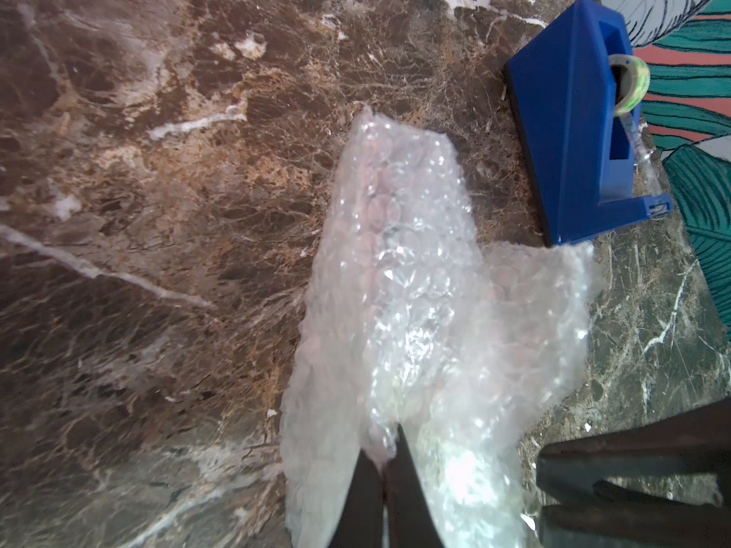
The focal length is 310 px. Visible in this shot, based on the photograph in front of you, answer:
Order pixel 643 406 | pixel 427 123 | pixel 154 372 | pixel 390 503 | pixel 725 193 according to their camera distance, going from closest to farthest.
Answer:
pixel 390 503, pixel 154 372, pixel 427 123, pixel 643 406, pixel 725 193

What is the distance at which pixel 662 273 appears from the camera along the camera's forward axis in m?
0.33

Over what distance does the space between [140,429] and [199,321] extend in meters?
0.04

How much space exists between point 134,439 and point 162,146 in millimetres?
111

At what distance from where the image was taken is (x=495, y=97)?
238 millimetres

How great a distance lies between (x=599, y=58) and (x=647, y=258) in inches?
9.17

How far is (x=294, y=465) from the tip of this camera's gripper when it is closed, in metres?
0.06

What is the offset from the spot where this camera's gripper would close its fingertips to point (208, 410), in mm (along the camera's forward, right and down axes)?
(36, -70, 4)

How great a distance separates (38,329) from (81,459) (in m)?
0.04

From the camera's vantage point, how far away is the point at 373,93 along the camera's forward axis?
0.616 ft

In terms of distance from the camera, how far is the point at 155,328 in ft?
0.42

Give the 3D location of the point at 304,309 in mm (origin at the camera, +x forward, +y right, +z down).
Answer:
(154, -30, 16)

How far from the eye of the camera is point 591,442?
88 millimetres

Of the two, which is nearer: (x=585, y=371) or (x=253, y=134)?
(x=253, y=134)

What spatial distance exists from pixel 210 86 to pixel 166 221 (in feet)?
0.21

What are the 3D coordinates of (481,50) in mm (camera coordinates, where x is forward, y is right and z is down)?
(238, 94, -170)

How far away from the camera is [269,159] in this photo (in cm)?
15.6

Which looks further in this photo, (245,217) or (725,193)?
(725,193)

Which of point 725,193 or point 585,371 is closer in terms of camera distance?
point 585,371

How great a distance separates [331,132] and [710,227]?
556 mm

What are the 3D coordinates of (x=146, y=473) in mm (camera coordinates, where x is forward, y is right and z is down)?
(121, -81, 70)

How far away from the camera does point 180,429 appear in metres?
0.13

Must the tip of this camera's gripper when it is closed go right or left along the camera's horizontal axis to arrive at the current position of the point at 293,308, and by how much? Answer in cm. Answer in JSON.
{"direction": "left", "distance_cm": 4.1}

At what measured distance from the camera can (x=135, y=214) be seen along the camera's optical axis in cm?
13.0

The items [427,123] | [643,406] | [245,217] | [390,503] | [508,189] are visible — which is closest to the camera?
[390,503]

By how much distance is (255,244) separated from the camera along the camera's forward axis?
148 millimetres

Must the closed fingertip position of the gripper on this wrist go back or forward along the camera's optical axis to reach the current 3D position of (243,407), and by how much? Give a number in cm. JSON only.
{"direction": "forward", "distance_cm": 4.1}
